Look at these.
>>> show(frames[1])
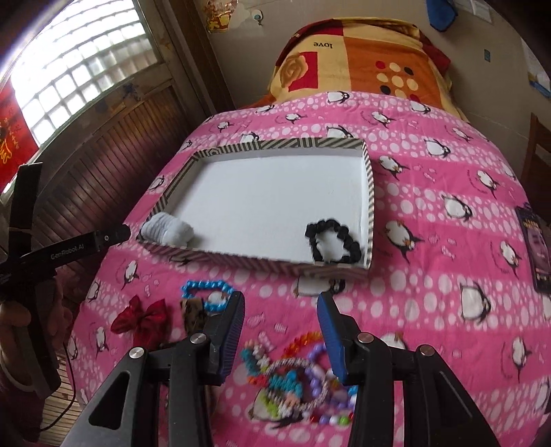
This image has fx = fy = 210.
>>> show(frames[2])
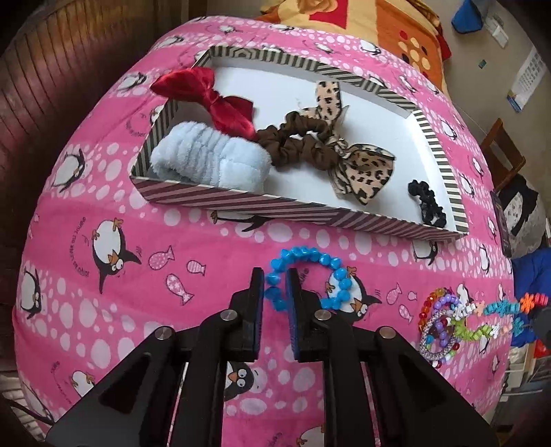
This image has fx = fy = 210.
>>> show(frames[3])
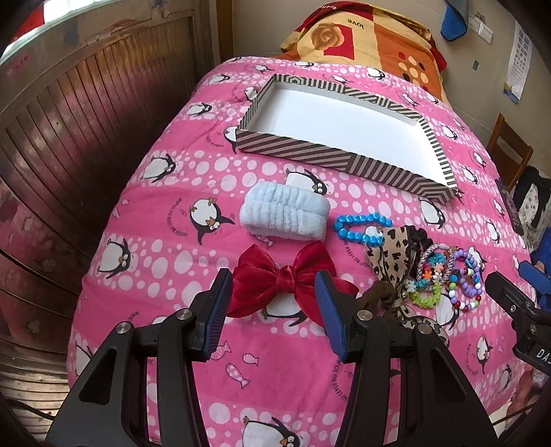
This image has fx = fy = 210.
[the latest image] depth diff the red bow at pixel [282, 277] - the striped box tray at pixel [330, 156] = -7.3 centimeters
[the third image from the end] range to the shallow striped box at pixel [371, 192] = 23.2 centimeters
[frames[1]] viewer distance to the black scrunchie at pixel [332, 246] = 23.7 centimeters
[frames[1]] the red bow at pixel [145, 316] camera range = 22.3 centimeters
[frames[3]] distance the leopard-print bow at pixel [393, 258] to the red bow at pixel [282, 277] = 10.2 centimeters
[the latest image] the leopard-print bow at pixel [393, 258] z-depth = 17.0 centimeters
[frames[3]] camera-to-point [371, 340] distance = 6.2 centimeters
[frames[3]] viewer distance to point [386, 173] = 24.2 centimeters
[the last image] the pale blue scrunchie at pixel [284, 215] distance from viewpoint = 19.1 centimeters
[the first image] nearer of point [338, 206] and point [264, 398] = point [264, 398]
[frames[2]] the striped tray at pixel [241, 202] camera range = 13.7 centimeters
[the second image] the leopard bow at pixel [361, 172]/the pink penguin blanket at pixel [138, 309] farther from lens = the leopard bow
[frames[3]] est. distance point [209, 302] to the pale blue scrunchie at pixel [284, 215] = 11.9 centimeters
